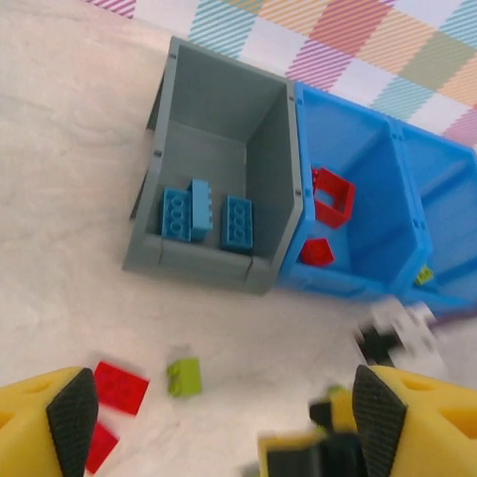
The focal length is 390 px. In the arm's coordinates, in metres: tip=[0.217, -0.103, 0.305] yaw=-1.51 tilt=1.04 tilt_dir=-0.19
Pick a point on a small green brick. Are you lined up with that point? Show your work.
Small green brick: pixel (184, 372)
Where the gripper would land if lowered vertically: (90, 445)
Offset right in the image ~ 0.069 m
Offset up in the image ~ 0.059 m
Image right, in the arm's axes = (cos(yaw), sin(yaw)) = (cos(-1.51), sin(-1.51)) = (0.061, -0.998)
Image up, in the arm's axes = (-sin(yaw), cos(yaw)) = (0.998, 0.061)
Move = offset right * image right + offset up * image up = 0.069 * (0.061, -0.998) + 0.059 * (0.998, 0.061) = (0.063, -0.065) m
Goal = tip + move = (0.217, -0.103) + (0.063, -0.065) = (0.280, -0.168) m
Length of the move = sqrt(0.063**2 + (-0.065)**2) = 0.091 m
Lined up (within 0.02 m)? 0.091 >= 0.02, so no
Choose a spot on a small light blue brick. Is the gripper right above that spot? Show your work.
Small light blue brick: pixel (175, 209)
Where the gripper would land if lowered vertically: (90, 445)
Offset right in the image ~ 0.051 m
Offset up in the image ~ 0.233 m
Image right, in the arm's axes = (cos(yaw), sin(yaw)) = (cos(-1.51), sin(-1.51)) = (0.061, -0.998)
Image up, in the arm's axes = (-sin(yaw), cos(yaw)) = (0.998, 0.061)
Move = offset right * image right + offset up * image up = 0.051 * (0.061, -0.998) + 0.233 * (0.998, 0.061) = (0.236, -0.037) m
Goal = tip + move = (0.217, -0.103) + (0.236, -0.037) = (0.453, -0.140) m
Length of the move = sqrt(0.236**2 + (-0.037)**2) = 0.239 m
Lined up (within 0.02 m)? 0.239 >= 0.02, so no
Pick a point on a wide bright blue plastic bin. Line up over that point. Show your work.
Wide bright blue plastic bin: pixel (381, 250)
Where the gripper would land if lowered vertically: (90, 445)
Offset right in the image ~ 0.302 m
Offset up in the image ~ 0.212 m
Image right, in the arm's axes = (cos(yaw), sin(yaw)) = (cos(-1.51), sin(-1.51)) = (0.061, -0.998)
Image up, in the arm's axes = (-sin(yaw), cos(yaw)) = (0.998, 0.061)
Move = offset right * image right + offset up * image up = 0.302 * (0.061, -0.998) + 0.212 * (0.998, 0.061) = (0.230, -0.288) m
Goal = tip + move = (0.217, -0.103) + (0.230, -0.288) = (0.447, -0.391) m
Length of the move = sqrt(0.230**2 + (-0.288)**2) = 0.369 m
Lined up already (within 0.02 m)? 0.369 >= 0.02, so no
